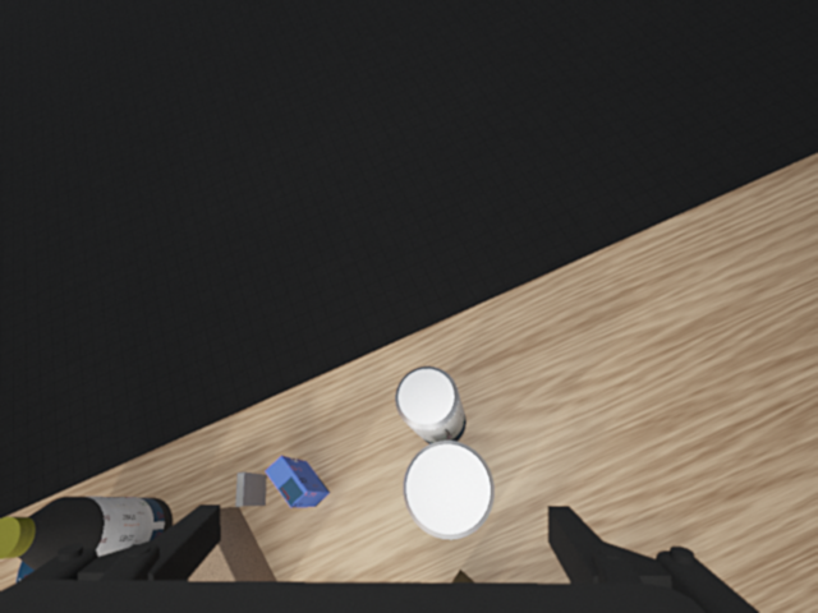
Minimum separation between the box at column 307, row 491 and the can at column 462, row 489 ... 97 mm
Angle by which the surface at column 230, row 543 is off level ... 90°
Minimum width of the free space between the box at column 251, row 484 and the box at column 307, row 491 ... 29 mm
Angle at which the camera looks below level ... 65°
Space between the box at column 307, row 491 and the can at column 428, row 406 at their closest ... 113 mm
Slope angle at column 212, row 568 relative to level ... 0°
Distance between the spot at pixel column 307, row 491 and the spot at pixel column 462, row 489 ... 152 mm
